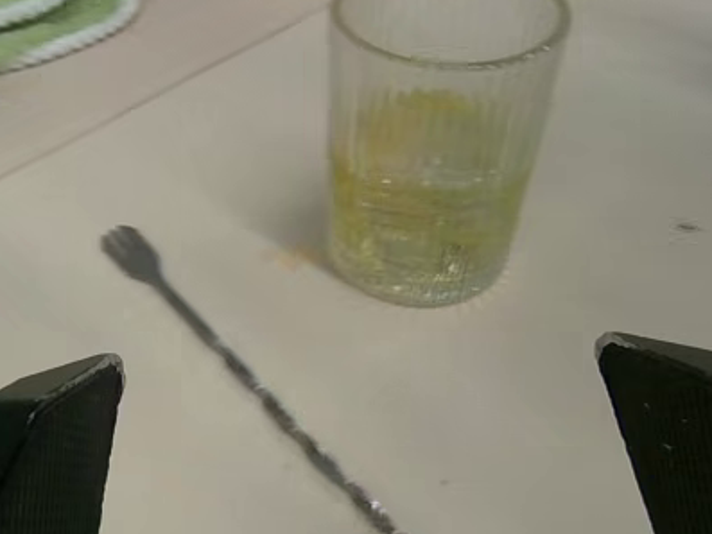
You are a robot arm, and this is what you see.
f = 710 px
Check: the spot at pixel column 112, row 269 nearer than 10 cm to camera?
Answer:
no
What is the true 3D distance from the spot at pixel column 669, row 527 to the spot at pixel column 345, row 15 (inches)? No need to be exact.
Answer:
About 7 in.
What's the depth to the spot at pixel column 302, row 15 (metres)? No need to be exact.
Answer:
The camera is 0.40 m from the spot at pixel column 302, row 15.
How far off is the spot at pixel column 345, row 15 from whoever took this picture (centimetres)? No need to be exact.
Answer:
It's roughly 22 cm from the lens.
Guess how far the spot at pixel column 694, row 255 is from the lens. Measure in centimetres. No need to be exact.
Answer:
About 27 cm.
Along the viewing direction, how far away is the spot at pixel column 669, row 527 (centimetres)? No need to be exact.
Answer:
About 9 cm from the camera.
